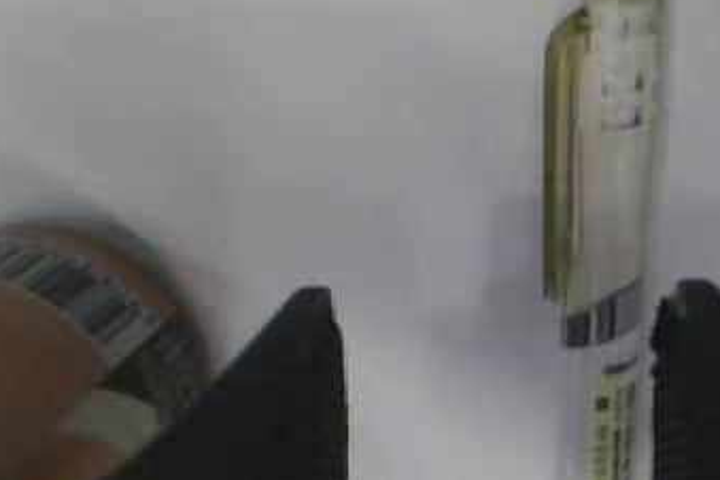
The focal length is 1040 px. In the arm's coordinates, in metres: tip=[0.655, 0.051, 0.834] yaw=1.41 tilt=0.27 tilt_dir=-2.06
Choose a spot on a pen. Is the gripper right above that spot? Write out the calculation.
Pen: at (604, 243)
Going straight down, the gripper lands at: (541, 208)
Gap right in the picture: about 0.010 m
Gap up in the picture: about -0.003 m
Picture right, in the arm's axes = (cos(yaw), sin(yaw)) = (cos(1.41), sin(1.41)) = (0.160, 0.987)
Picture up, in the arm's axes = (-sin(yaw), cos(yaw)) = (-0.987, 0.160)
Move = gap right * picture right + gap up * picture up = 0.010 * (0.160, 0.987) + (-0.003) * (-0.987, 0.160) = (0.005, 0.009) m
Goal = tip + move = (0.655, 0.051) + (0.005, 0.009) = (0.660, 0.060) m
Distance to move = sqrt(0.005^2 + 0.009^2) = 0.010 m
Lined up (within 0.02 m)? 0.010 < 0.02, so yes
